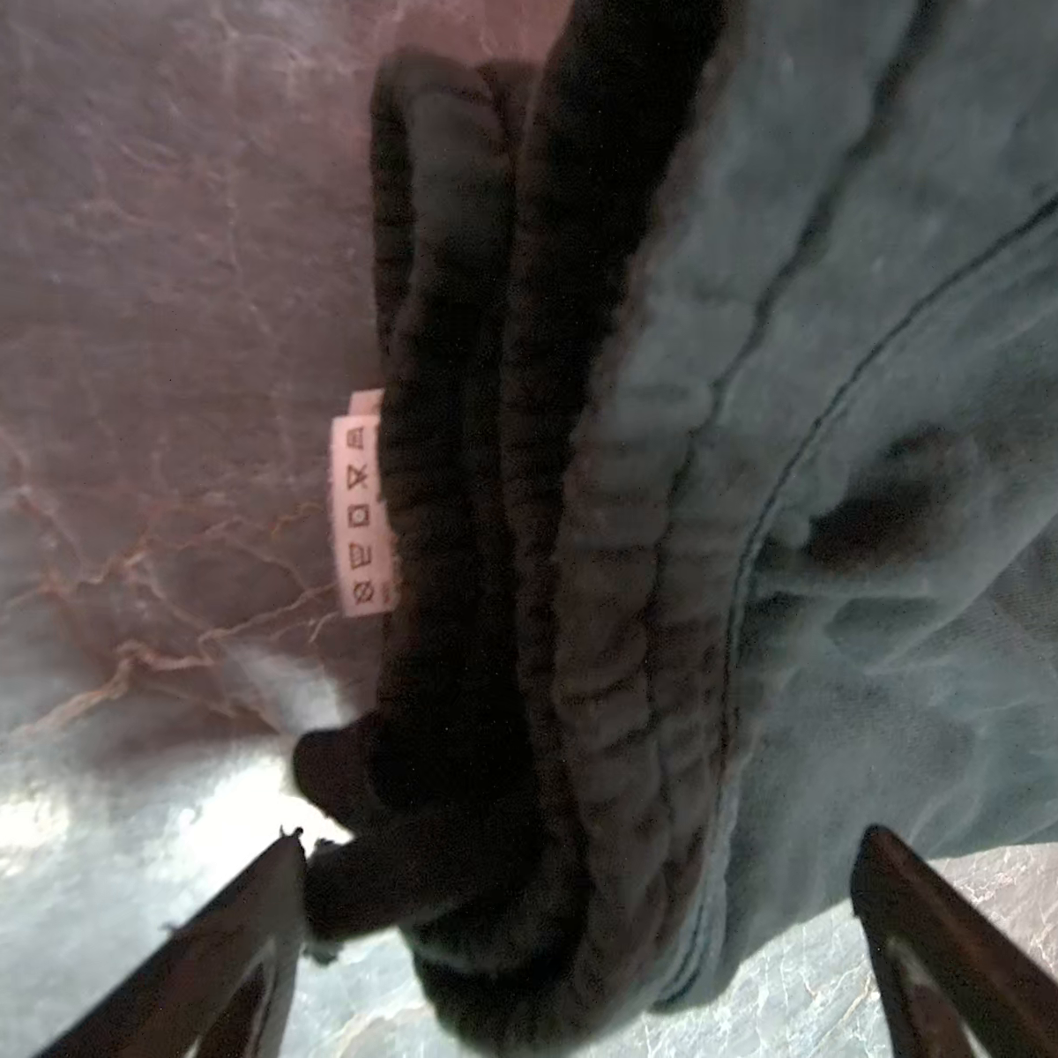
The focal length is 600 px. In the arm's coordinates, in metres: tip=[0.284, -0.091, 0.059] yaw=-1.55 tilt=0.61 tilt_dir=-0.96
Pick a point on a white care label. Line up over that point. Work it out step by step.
White care label: pixel (362, 538)
Going straight down, the gripper lands at: (462, 728)
Error right in the image ≈ -0.020 m
Error up in the image ≈ 0.043 m
Image right, in the arm's axes = (cos(yaw), sin(yaw)) = (cos(-1.55), sin(-1.55)) = (0.021, -1.000)
Image up, in the arm's axes = (-sin(yaw), cos(yaw)) = (1.000, 0.021)
Move = error right × image right + error up × image up = -0.020 × (0.021, -1.000) + 0.043 × (1.000, 0.021) = (0.043, 0.021) m
New position = tip + move = (0.284, -0.091) + (0.043, 0.021) = (0.327, -0.070) m
Length of the move = √(0.043² + 0.021²) = 0.048 m
Lined up before the move (within 0.02 m)? 0.048 ≥ 0.02, so no
